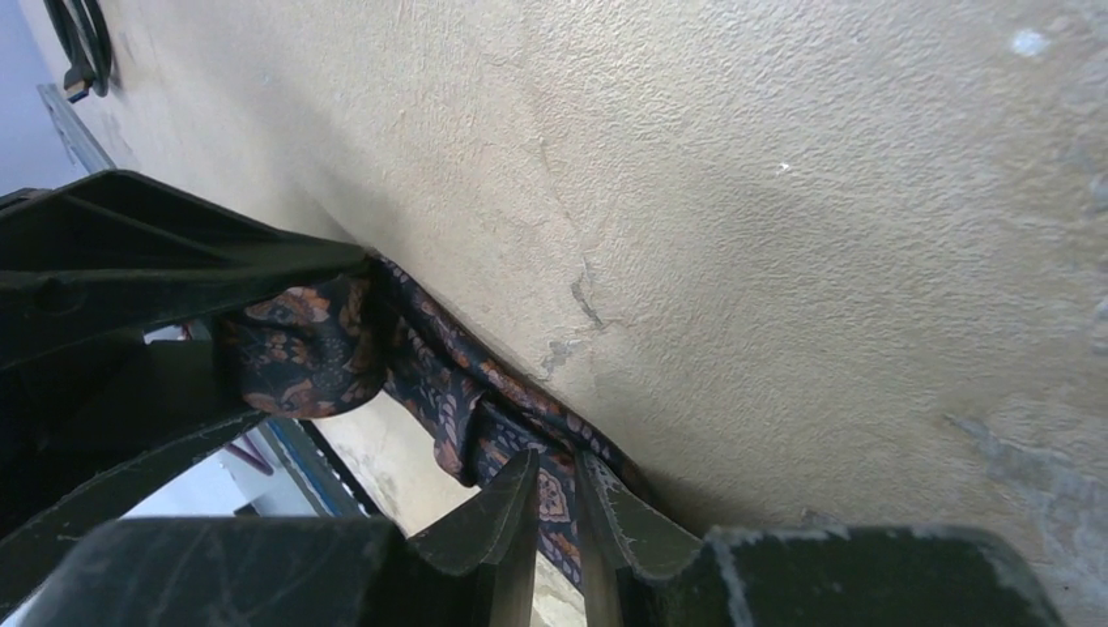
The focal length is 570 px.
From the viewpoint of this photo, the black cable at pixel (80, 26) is 348 mm away.
